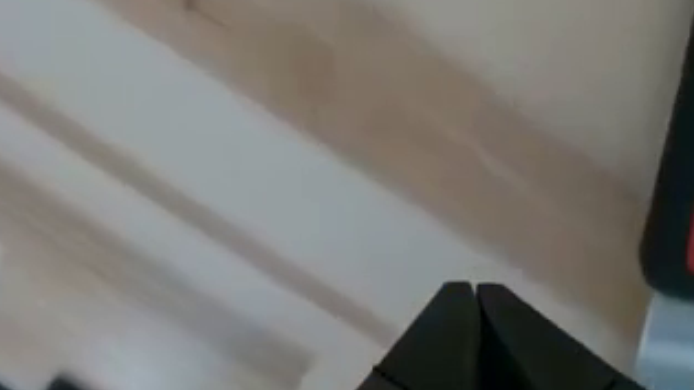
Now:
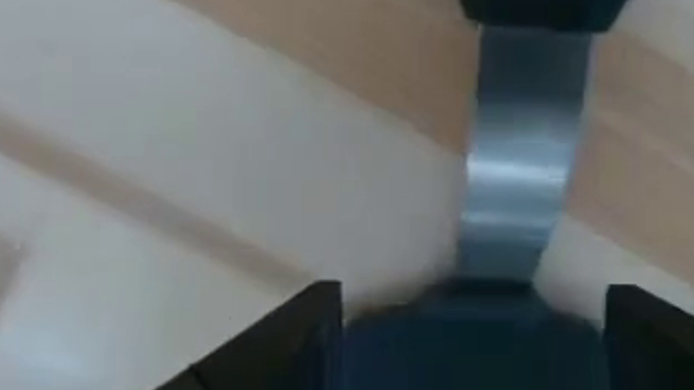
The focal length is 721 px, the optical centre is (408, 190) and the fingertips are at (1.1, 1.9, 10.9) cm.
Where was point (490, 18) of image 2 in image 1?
[664, 290]
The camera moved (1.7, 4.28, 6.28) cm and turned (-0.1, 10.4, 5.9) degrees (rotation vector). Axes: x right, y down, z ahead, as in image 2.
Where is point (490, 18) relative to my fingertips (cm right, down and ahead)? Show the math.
In image 1: (664, 290)
Lens distortion: small
Without the rotation = (664, 290) rotated by (0.1, -10.4, -5.9) degrees = (533, 265)
Shift in y = 265 - 18 = 247 px
Pixels from centre = 265 - 190 = 75 px
Depth = (focal length · move down - pixels from centre · move ahead) / shift = (721 · 4.28 - 75 · 6.28) / 247 = (3085.88 - 471) / 247 = 2614.88 / 247 = 10.6 cm
Right of the camera = (x - centre x) · depth / focal length = (490 - 408) · 10.6 / 721 = 1.2 cm
Down from the camera = (y - centre y) · depth / focal length = (18 - 190) · 10.6 / 721 = -2.5 cm
From the fingertips = (right, down, depth) - fingertips = (1.2, -2.5, 10.6) - (1.1, 1.9, 10.9) = (0.1, -4.4, -0.3) cm
Is that point where the fingertips would close? no
